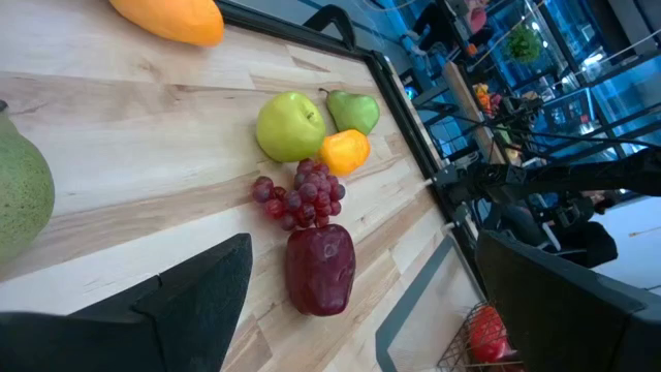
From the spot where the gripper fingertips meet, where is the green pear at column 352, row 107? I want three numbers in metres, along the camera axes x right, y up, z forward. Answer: (0.019, 0.142, 0.394)
